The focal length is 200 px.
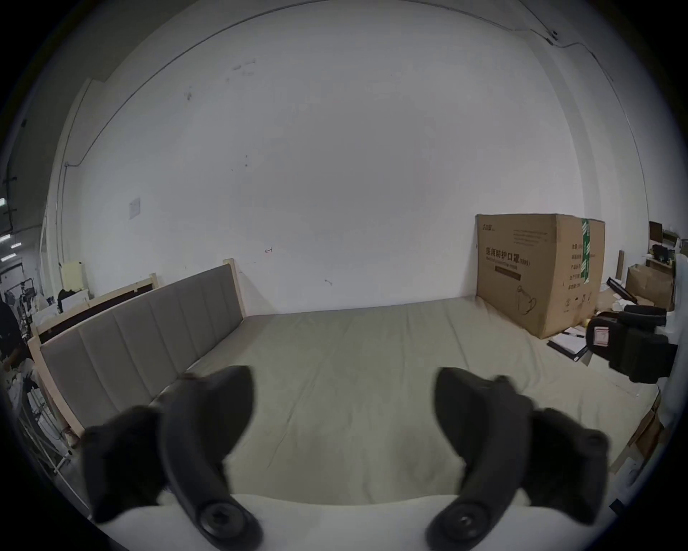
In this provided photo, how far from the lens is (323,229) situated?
3.579ft

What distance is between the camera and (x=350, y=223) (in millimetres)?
1076

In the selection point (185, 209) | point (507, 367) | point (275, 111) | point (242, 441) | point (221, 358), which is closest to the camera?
point (242, 441)

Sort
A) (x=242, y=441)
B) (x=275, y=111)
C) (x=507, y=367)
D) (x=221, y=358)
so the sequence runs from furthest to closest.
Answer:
(x=275, y=111)
(x=221, y=358)
(x=507, y=367)
(x=242, y=441)

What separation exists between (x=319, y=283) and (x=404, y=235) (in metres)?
0.547

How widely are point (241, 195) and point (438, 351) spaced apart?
4.200 feet

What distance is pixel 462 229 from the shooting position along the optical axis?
104.5 centimetres

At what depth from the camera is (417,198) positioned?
1023mm

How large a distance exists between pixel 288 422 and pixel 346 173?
3.639ft

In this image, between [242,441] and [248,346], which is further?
[248,346]

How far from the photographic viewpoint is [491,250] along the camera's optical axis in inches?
36.30

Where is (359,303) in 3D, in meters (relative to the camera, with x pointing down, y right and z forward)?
(0.157, 0.090, 1.175)

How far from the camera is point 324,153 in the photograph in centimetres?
98.8

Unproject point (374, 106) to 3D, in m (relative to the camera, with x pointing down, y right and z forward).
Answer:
(-0.977, 0.176, 0.899)

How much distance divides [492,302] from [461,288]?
22.7 centimetres

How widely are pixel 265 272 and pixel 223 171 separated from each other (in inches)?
28.02

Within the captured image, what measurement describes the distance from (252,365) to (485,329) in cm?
96.7

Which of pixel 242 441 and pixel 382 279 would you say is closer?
pixel 242 441

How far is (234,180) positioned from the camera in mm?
1036

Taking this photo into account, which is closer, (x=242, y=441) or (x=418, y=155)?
(x=242, y=441)

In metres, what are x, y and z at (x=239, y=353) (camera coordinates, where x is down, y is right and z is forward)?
(0.334, -0.454, 0.767)

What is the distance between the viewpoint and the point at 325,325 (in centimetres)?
98.5

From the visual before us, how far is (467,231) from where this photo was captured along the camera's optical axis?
1046mm
